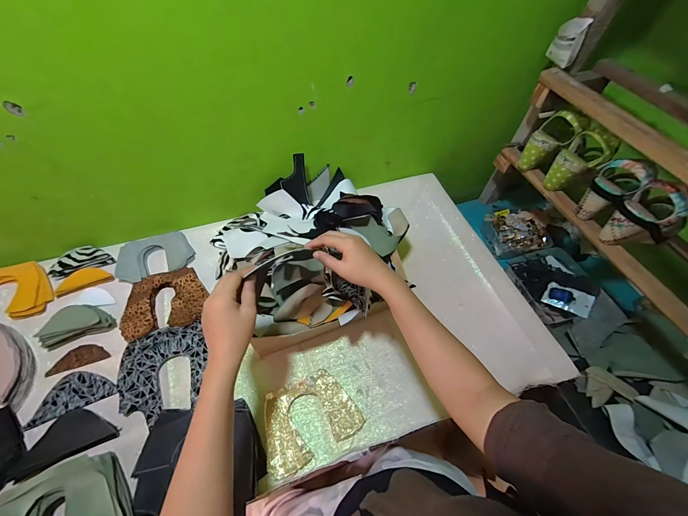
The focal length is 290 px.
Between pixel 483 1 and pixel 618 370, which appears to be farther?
pixel 618 370

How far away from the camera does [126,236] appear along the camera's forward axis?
0.71 m

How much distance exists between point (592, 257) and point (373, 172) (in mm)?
705

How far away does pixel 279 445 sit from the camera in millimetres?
499

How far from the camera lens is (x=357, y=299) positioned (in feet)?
1.74

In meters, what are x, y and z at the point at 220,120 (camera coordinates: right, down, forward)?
(-0.246, -0.274, 0.581)

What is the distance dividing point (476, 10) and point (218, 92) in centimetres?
51.7

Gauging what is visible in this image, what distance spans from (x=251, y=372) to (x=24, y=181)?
0.56m

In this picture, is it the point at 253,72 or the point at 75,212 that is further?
the point at 75,212

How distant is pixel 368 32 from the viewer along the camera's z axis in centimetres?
54.3

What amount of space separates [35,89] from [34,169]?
0.539 feet

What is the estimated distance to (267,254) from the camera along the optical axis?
2.061ft

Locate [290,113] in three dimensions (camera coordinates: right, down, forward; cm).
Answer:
(-11.0, -30.0, 60.7)

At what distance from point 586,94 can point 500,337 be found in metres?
0.52

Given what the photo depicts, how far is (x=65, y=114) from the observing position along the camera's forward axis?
0.49 m

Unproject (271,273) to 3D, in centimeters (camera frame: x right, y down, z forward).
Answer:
(-13.7, 2.9, 55.4)

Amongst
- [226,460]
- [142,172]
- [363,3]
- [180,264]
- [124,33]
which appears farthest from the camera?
[180,264]

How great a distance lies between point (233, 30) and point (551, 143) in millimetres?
685

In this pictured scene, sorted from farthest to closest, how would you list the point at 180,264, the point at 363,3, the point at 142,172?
the point at 180,264, the point at 142,172, the point at 363,3

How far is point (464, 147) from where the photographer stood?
0.88m

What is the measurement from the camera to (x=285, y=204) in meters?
0.70

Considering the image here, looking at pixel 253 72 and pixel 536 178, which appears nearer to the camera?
pixel 253 72

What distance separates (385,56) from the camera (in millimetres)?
584
